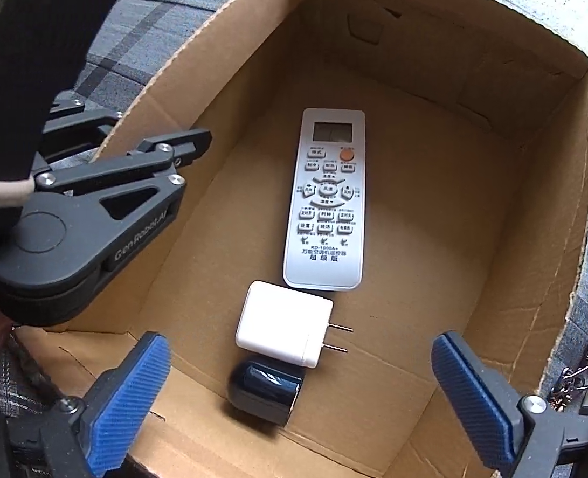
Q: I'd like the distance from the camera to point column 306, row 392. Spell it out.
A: Twenty centimetres
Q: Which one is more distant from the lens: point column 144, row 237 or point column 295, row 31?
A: Point column 295, row 31
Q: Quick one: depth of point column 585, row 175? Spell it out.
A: Eleven centimetres
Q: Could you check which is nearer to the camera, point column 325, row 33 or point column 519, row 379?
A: Point column 519, row 379
